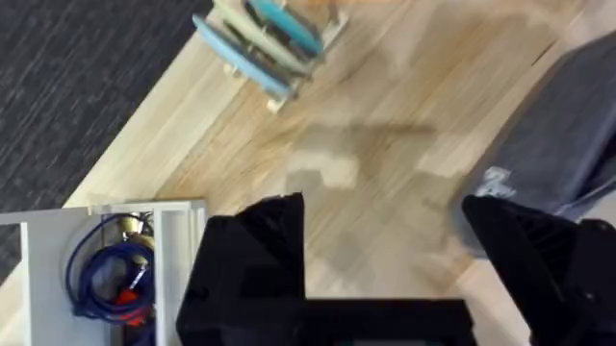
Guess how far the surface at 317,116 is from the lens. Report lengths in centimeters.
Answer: Its depth is about 39.2 cm.
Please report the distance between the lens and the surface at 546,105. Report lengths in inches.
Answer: Around 12.4 in.
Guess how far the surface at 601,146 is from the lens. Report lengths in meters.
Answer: It's roughly 0.259 m from the lens.
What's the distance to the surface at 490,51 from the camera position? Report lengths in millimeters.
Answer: The surface at 490,51 sits about 360 mm away.
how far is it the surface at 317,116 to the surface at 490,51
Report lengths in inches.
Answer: Somewhere around 7.5 in.
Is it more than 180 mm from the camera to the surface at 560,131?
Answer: yes
